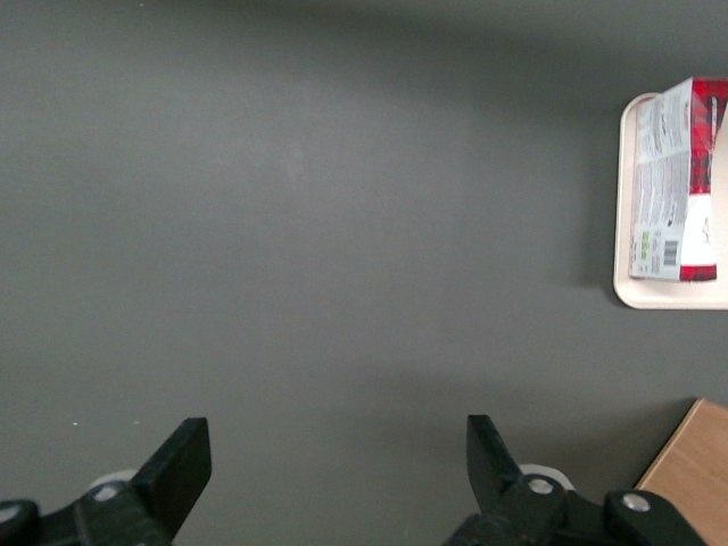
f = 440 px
camera to the spot at <306, 506> distance pls
roughly 588 millimeters

distance from camera to the tray near <673, 298>?
roughly 564 millimeters

Give the depth of the spot at <411, 352> relative to the camera.
roughly 572 millimeters

How far is the spot at <413, 236> from me, looking through this camera?
roughly 562 millimeters

Give me the range from the camera to the spot at <532, 473>.
roughly 109 millimeters

How far from the spot at <175, 34> is the tray near <673, 298>?
roughly 714 millimeters

